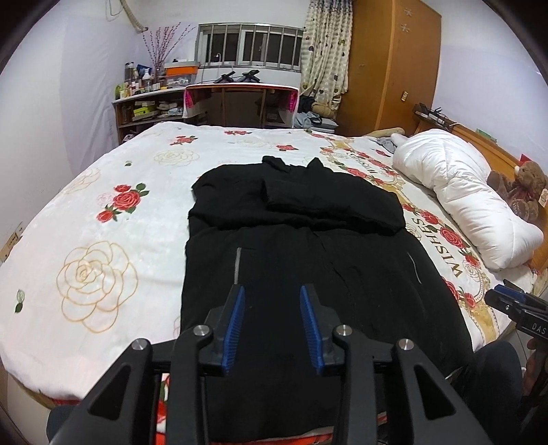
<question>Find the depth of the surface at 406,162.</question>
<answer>81.4cm</answer>
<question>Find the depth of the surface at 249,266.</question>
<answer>31.1cm</answer>
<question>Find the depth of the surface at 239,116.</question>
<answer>175.3cm</answer>
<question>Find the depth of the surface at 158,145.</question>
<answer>78.8cm</answer>
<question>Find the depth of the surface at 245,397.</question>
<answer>17.5cm</answer>
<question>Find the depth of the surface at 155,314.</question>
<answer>26.3cm</answer>
